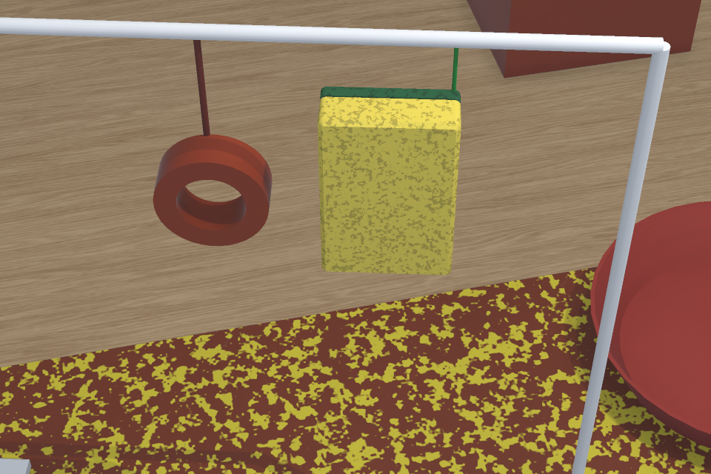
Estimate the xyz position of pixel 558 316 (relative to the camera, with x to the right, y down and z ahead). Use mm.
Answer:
(156, 62, 1046)

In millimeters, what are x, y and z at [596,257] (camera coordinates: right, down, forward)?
(404, 34, 2267)

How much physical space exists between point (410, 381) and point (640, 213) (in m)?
1.420

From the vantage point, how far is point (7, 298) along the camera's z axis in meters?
2.206

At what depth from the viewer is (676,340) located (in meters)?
1.022

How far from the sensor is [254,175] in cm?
60.7

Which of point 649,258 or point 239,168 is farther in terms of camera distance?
point 649,258

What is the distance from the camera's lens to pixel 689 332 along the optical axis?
1028 mm

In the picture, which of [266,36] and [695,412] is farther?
[695,412]

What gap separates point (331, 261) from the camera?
631 mm

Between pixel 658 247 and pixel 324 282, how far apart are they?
1201 millimetres

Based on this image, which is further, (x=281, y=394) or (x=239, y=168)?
(x=281, y=394)

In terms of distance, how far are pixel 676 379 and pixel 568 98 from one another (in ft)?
5.298

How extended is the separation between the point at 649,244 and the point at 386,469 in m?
0.284

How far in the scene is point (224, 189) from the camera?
238.5 centimetres

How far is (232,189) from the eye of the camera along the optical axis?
2.387 metres

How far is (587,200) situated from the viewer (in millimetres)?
2365
